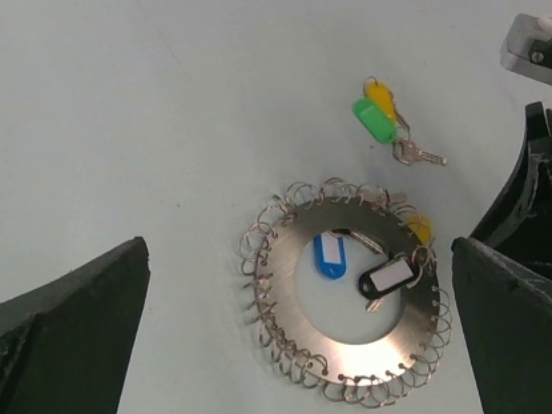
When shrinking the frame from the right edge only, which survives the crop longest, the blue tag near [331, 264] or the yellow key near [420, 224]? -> the blue tag
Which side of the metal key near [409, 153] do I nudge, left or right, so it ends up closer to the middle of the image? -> right
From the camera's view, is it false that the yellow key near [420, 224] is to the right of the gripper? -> no
